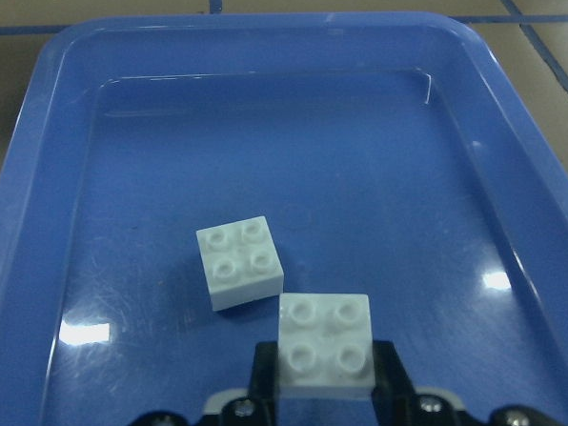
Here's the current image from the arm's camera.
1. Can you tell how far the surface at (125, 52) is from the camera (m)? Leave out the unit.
0.27
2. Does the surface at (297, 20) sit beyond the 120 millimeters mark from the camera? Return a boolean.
true
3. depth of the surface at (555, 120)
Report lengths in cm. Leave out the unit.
28
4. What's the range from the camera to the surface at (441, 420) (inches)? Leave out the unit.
4
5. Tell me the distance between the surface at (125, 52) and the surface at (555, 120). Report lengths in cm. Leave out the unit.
28
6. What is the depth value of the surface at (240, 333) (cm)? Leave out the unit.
19
